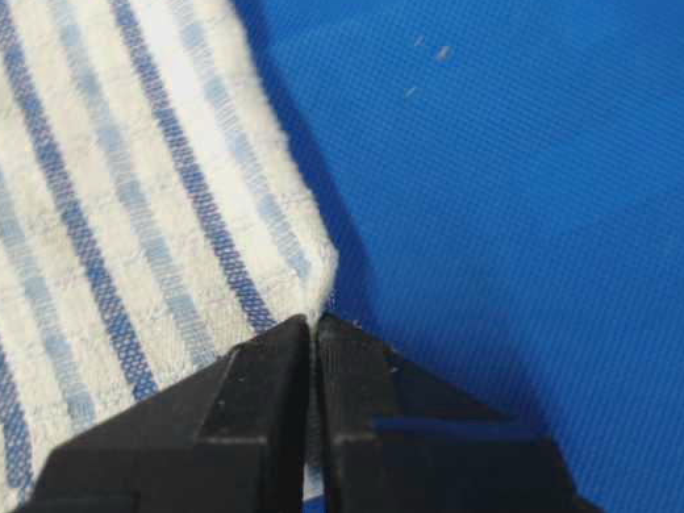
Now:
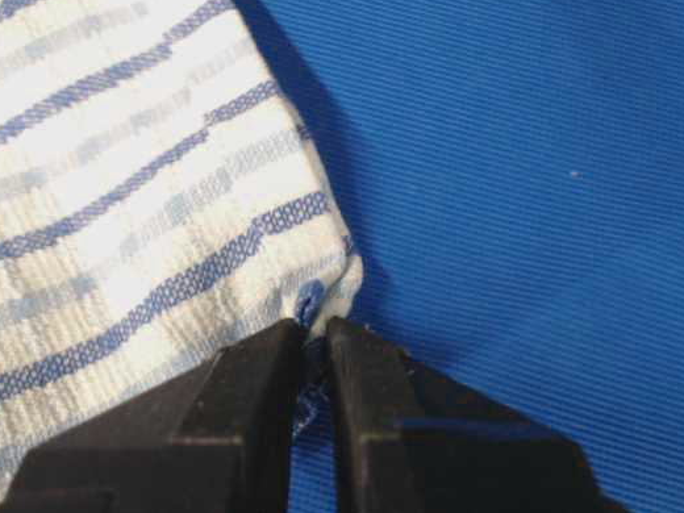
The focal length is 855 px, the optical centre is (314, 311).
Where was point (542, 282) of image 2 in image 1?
out of view
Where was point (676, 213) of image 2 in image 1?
out of view
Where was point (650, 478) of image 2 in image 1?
out of view
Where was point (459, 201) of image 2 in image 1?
out of view
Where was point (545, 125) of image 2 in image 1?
out of view
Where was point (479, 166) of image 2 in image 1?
out of view
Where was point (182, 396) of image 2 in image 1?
on the gripper
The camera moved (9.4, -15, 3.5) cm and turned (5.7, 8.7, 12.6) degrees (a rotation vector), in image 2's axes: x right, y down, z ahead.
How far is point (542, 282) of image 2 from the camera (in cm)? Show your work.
Same point in image 1: out of view, so can't triangulate
Depth ≈ 18.1 cm
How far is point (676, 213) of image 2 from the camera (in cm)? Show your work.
Same point in image 1: out of view, so can't triangulate
Depth ≈ 18.4 cm
